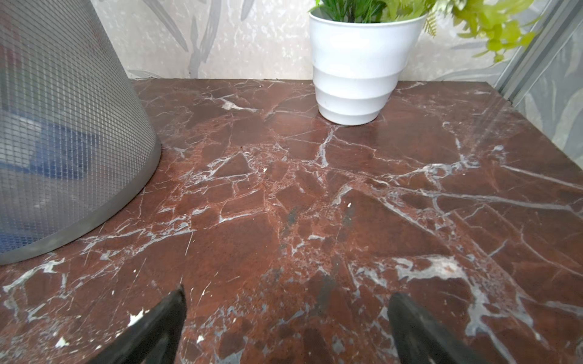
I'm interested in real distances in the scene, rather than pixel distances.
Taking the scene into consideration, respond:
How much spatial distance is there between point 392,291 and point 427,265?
39 mm

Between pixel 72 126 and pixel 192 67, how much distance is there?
1.083 feet

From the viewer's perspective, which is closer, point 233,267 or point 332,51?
point 233,267

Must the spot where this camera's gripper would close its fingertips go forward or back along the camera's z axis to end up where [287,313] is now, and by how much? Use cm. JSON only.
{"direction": "forward", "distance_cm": 5.2}

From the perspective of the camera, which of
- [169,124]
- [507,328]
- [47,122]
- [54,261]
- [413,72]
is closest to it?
[507,328]

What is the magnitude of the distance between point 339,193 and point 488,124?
24.1 cm

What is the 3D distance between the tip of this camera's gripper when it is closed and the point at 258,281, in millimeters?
73

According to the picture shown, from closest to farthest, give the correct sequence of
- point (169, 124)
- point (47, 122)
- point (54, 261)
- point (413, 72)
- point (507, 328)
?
1. point (507, 328)
2. point (47, 122)
3. point (54, 261)
4. point (169, 124)
5. point (413, 72)

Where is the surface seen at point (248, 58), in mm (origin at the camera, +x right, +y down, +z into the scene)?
(-70, -235, 411)

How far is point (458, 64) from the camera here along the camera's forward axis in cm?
35.5

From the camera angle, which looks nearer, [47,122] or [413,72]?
[47,122]

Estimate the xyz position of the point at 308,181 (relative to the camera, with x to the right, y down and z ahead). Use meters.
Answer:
(0.027, -0.002, 0.227)

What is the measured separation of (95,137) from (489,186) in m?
0.388

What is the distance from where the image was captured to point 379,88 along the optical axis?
0.243m

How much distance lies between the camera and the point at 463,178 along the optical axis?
21.7cm

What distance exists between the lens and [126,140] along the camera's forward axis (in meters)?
0.215

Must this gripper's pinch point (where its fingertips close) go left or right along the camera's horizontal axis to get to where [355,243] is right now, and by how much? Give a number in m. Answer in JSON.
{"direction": "right", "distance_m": 0.063}

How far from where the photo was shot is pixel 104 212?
8.03 inches

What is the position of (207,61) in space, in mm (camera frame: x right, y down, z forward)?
(-159, -240, 428)

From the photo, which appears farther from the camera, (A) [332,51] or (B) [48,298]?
(A) [332,51]

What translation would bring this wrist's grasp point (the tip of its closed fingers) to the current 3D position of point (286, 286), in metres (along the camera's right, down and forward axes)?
(0.003, 0.024, 0.064)

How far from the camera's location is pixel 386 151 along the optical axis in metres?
0.251

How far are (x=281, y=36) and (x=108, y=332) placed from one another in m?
0.439

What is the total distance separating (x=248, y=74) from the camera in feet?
1.409

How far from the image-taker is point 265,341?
0.137m

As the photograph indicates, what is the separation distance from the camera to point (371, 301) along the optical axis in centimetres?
14.9

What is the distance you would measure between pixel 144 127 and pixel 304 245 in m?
0.225
